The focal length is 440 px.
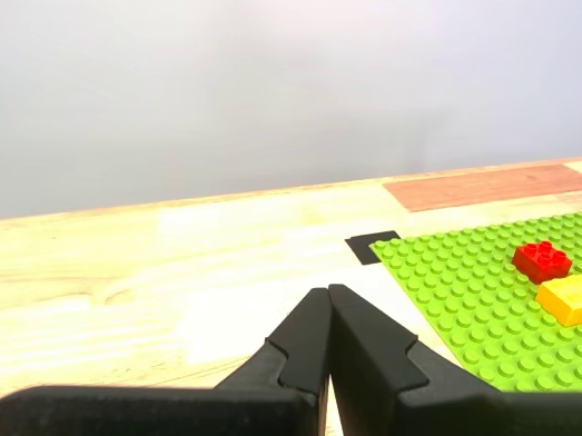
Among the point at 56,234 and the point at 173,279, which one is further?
the point at 56,234

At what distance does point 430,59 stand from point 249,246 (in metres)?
0.852

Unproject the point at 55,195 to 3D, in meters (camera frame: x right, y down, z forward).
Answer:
(-0.525, -0.051, 0.962)

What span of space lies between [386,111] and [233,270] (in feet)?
2.739

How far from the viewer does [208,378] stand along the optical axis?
0.280 metres

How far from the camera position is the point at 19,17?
2.603ft

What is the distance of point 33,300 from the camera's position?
343 mm

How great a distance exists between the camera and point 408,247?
0.419 m

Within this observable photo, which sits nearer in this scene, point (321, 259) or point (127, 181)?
point (321, 259)

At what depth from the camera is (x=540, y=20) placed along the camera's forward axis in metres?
1.091

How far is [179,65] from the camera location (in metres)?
0.911

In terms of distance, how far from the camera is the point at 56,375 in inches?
11.01

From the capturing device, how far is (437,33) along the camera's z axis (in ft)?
3.403

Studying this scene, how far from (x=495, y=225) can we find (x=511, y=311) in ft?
0.459

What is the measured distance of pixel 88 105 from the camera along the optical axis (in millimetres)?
896

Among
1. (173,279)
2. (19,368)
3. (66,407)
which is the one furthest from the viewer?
(173,279)

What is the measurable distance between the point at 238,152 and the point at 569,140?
990mm

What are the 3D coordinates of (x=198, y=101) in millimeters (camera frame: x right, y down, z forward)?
(-202, -254, 958)

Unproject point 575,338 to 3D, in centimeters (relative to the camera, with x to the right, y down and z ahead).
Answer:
(20.9, 8.9, 31.9)

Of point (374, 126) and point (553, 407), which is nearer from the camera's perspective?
point (553, 407)

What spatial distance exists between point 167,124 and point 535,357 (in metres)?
0.849

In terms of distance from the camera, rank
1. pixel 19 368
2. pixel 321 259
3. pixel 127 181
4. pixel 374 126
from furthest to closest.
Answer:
pixel 374 126 → pixel 127 181 → pixel 321 259 → pixel 19 368

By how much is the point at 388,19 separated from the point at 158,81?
529 millimetres
